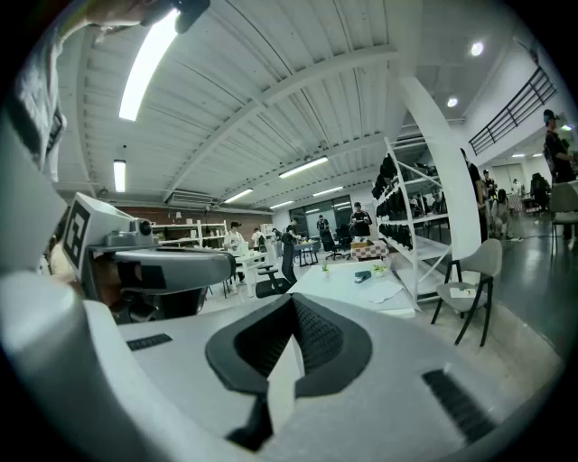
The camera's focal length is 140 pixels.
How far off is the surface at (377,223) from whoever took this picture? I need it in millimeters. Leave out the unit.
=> 5212
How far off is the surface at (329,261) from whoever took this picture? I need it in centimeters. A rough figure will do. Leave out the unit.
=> 434
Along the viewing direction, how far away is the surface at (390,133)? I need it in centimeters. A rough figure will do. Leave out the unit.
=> 210
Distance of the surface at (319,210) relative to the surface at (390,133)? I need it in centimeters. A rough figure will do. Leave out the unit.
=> 371
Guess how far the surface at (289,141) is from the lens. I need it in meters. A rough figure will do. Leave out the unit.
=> 2.52
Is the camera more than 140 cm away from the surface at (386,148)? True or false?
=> True
